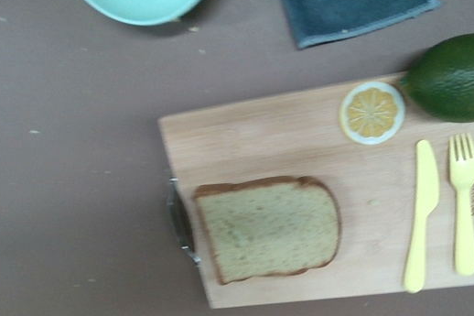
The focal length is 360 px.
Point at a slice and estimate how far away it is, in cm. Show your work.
Pixel: (273, 226)
Opposite edges: (207, 235), (338, 218)
Apparent size = sqrt((338 - 207)**2 + (235 - 218)**2) = 132 px
True size ~ 14.1 cm
Depth = focal length * true size / apparent size = 360 * 14.1 / 132 = 38.5 cm
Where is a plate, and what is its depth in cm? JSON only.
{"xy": [133, 5], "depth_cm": 30.1}
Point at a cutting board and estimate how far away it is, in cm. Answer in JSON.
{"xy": [281, 135], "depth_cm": 35.2}
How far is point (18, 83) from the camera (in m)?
0.360
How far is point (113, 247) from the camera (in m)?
0.432
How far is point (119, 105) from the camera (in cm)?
36.0
